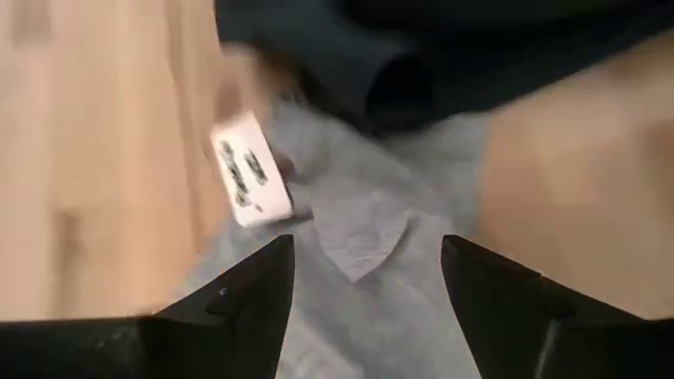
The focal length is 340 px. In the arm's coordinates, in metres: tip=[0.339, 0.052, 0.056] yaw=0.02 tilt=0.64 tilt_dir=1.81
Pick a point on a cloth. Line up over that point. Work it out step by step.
Cloth: at (358, 221)
Going straight down, the gripper lands at: (382, 259)
Error right in the picture ≈ -0.011 m
Error up in the picture ≈ 0.018 m
Picture right, in the arm's axes = (cos(yaw), sin(yaw)) = (cos(0.02), sin(0.02)) = (1.000, 0.020)
Picture up, in the arm's axes = (-sin(yaw), cos(yaw)) = (-0.020, 1.000)
Move = error right × picture right + error up × picture up = -0.011 × (1.000, 0.020) + 0.018 × (-0.020, 1.000) = (-0.011, 0.018) m
New position = tip + move = (0.339, 0.052) + (-0.011, 0.018) = (0.328, 0.070) m
Distance to move = √((-0.011)² + 0.018²) = 0.021 m
Lined up already (within 0.02 m)? 0.021 ≥ 0.02, so no
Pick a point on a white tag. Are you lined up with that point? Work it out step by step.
White tag: at (250, 171)
Going straight down, the gripper lands at: (382, 259)
Error right in the picture ≈ -0.066 m
Error up in the picture ≈ 0.045 m
Picture right, in the arm's axes = (cos(yaw), sin(yaw)) = (cos(0.02), sin(0.02)) = (1.000, 0.020)
Picture up, in the arm's axes = (-sin(yaw), cos(yaw)) = (-0.020, 1.000)
Move = error right × picture right + error up × picture up = -0.066 × (1.000, 0.020) + 0.045 × (-0.020, 1.000) = (-0.067, 0.044) m
New position = tip + move = (0.339, 0.052) + (-0.067, 0.044) = (0.272, 0.096) m
Distance to move = √((-0.067)² + 0.044²) = 0.080 m
Lined up (within 0.02 m)? 0.080 ≥ 0.02, so no
